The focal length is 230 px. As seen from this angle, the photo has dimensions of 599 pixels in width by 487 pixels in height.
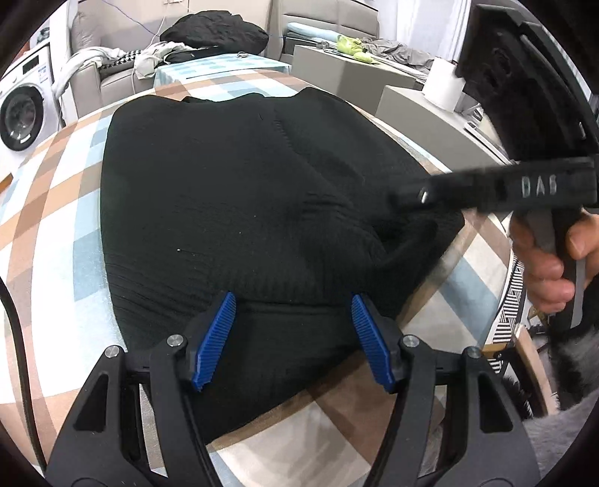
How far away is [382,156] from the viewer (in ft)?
0.914

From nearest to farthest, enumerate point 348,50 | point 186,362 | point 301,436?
1. point 186,362
2. point 301,436
3. point 348,50

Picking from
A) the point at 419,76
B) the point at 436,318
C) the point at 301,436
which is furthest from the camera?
the point at 419,76

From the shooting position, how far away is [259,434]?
10.6cm

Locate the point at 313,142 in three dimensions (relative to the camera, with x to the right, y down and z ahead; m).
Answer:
(0.025, -0.117, 0.266)

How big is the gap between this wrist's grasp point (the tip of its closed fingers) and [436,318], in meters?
0.141

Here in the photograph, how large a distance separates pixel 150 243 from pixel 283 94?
16.59 inches

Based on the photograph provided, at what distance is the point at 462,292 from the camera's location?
0.192 metres

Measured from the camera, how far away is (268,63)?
108.8cm

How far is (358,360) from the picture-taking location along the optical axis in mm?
145

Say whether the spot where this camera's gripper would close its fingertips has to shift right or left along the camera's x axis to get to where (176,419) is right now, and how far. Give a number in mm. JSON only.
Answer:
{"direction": "left", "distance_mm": 28}

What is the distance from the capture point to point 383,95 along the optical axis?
48.8 cm

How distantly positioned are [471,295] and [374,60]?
3.898 ft

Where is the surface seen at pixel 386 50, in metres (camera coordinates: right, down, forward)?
(1.085, -2.207, 1.870)

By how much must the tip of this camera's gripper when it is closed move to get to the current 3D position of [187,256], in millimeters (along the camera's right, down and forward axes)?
(-71, -23, 13)

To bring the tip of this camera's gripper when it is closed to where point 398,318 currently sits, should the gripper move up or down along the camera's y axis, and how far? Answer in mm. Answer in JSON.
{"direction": "down", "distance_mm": 32}

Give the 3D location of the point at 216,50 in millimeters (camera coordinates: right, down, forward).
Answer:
(-568, -1380, 1208)

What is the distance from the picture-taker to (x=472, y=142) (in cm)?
34.9

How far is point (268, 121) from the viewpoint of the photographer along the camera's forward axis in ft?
0.923

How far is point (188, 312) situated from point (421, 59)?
3.050 m

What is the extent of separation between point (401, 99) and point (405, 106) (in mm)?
22

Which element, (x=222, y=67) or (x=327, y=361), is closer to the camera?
(x=327, y=361)

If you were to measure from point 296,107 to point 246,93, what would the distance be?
0.578ft

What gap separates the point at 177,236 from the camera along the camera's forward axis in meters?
0.151

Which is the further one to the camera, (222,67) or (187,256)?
(222,67)

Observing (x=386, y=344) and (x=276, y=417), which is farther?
(x=276, y=417)

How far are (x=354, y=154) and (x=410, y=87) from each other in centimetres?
109.9
